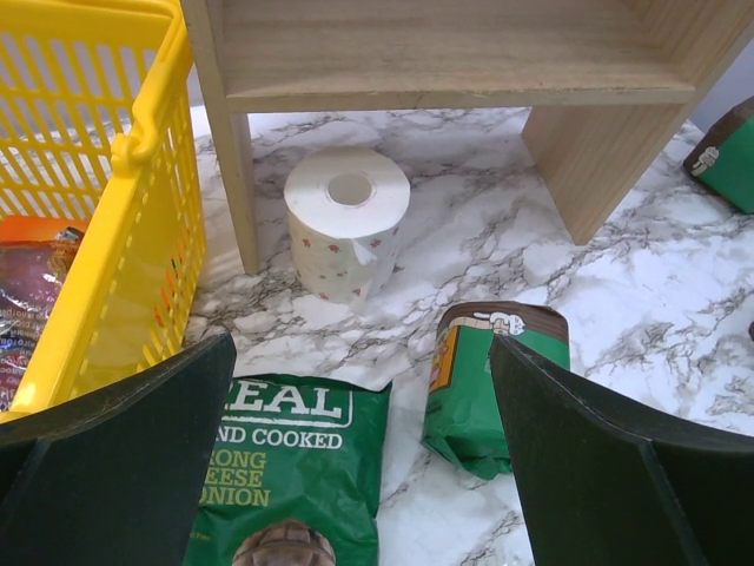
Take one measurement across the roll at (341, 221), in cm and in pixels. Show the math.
Physical size: about 15.0 cm
Edges: (326, 299), (356, 148)
Apparent size = sqrt((356 - 326)^2 + (299 - 148)^2) = 154 px
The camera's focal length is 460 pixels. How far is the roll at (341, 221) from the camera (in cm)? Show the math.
Depth = focal length * physical size / apparent size = 460 * 15.0 / 154 = 44.8 cm
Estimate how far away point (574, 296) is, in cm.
51.6
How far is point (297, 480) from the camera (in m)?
0.35
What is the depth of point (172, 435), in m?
0.11
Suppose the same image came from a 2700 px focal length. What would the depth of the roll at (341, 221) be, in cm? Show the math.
Depth = focal length * physical size / apparent size = 2700 * 15.0 / 154 = 263.0 cm
